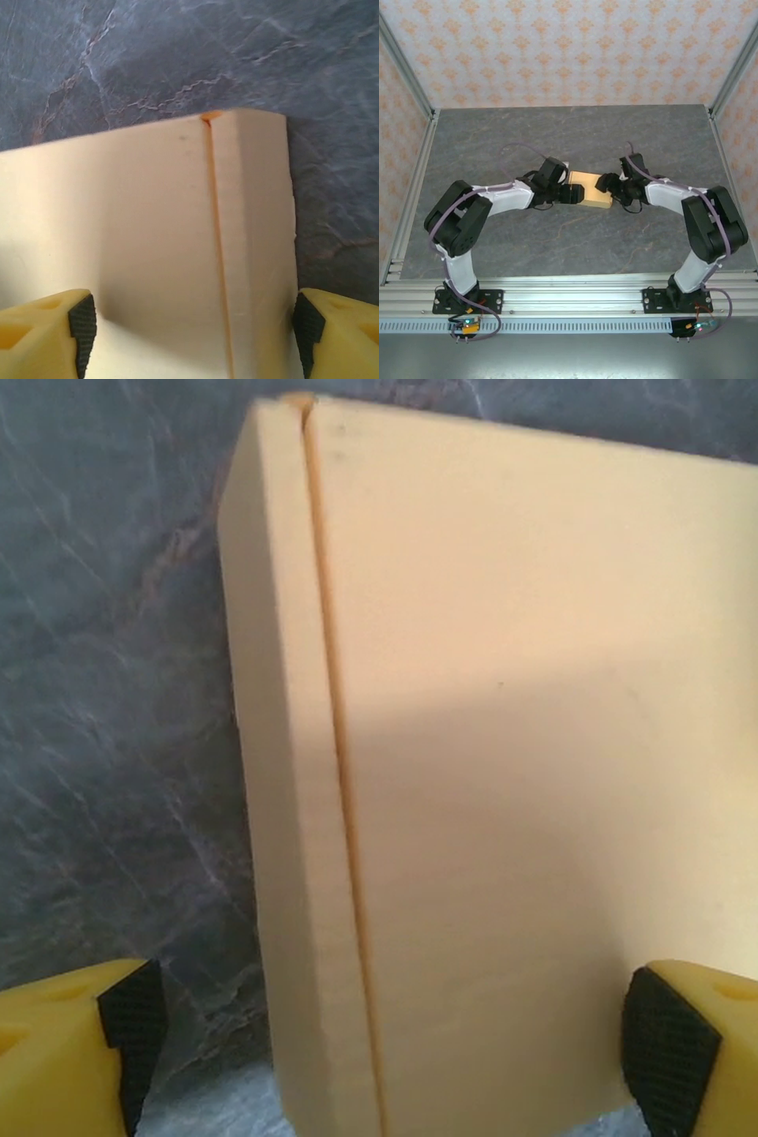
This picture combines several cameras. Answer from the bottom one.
[request] With depth held fixed, what translation aligns the gripper with the box seen at (555, 775) (cm)? Round it. Spell it out.
[reply] Right two centimetres, up three centimetres
